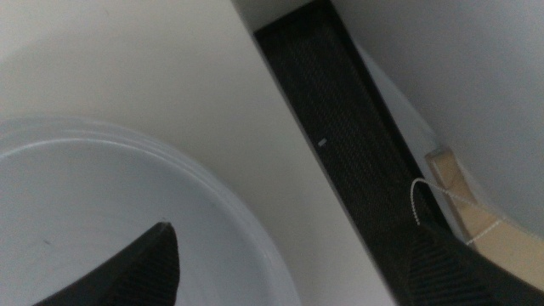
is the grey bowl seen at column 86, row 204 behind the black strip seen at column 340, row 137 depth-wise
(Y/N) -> N
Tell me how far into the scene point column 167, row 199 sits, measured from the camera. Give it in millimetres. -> 165 mm
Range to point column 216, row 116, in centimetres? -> 16.3 cm
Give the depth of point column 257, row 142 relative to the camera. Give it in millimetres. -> 163 mm
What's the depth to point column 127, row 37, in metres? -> 0.159 m
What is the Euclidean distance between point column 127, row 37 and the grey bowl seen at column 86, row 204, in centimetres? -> 7.3 cm
